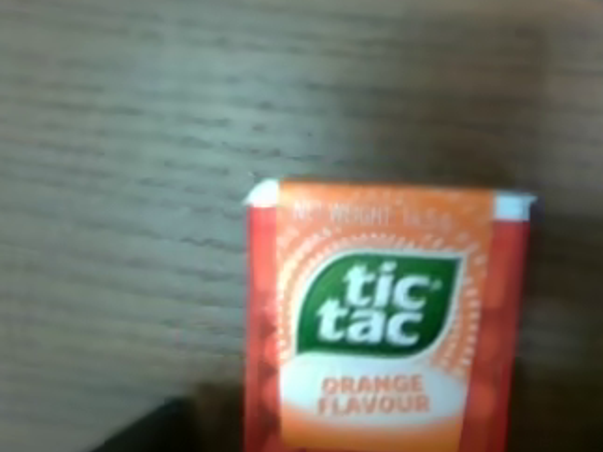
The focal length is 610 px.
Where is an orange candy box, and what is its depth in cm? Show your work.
Pixel: (385, 262)
Opposite edges: (247, 365), (510, 371)
Apparent size = √((510 − 247)² + (371 − 365)²) = 263 px
Real size ≈ 3.3 cm
Distance from the camera = focal length × real size ÷ apparent size = 610 × 3.3 ÷ 263 = 7.7 cm
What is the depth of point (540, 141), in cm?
9.4
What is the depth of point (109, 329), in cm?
9.7
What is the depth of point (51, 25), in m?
0.093
